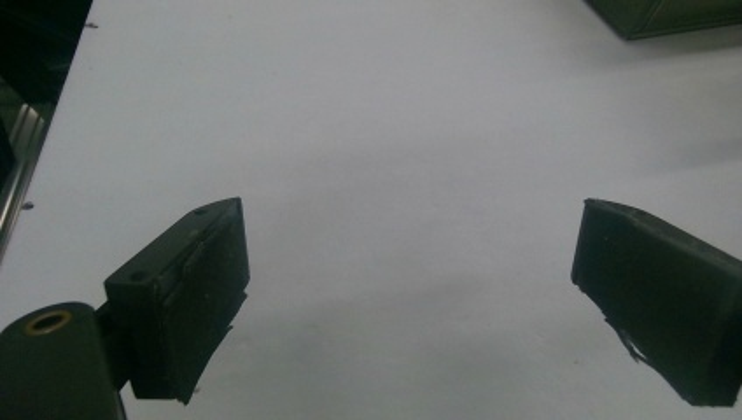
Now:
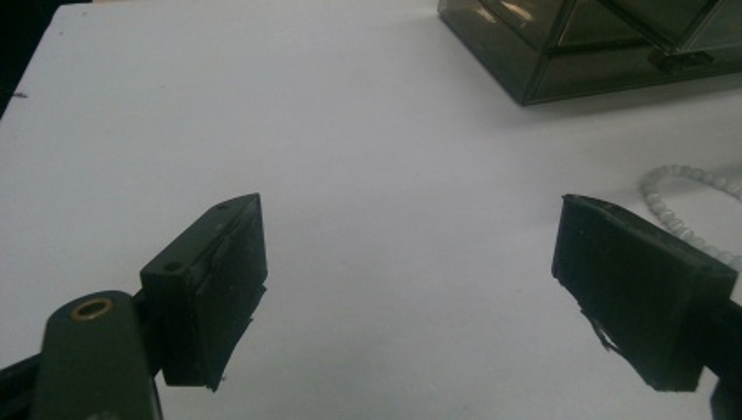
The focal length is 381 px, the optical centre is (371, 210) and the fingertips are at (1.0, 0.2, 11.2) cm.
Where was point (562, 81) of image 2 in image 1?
[681, 10]
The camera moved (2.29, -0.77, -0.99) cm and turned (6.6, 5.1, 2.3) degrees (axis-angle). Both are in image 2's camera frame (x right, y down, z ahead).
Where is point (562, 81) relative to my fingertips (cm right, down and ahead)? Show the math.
Match in image 1: (681, 10)
Lens distortion: small
With the camera's turn undone = (681, 10) rotated by (-6.6, -5.1, -2.3) degrees = (608, 63)
Parallax in x = 608 − 562 = 46 px
Pixels from centre = 608 − 371 = 237 px
Depth = (focal length × move right − pixels from centre × move ahead) / parallax = (381 × 2.29 − 237 × (-0.99)) / 46 = (872.49 − (-234.63)) / 46 = 1107.12 / 46 = 24.1 cm
Right of the camera = (x − centre x) × depth / focal length = (562 − 371) × 24.1 / 381 = 12.1 cm
Down from the camera = (y − centre y) × depth / focal length = (81 − 210) × 24.1 / 381 = -8.2 cm
Offset = (right, down, depth) − fingertips = (12.1, -8.2, 24.1) − (1.0, 0.2, 11.2) = (11.1, -8.4, 12.9) cm
Would closing now pinch that exact spot? no
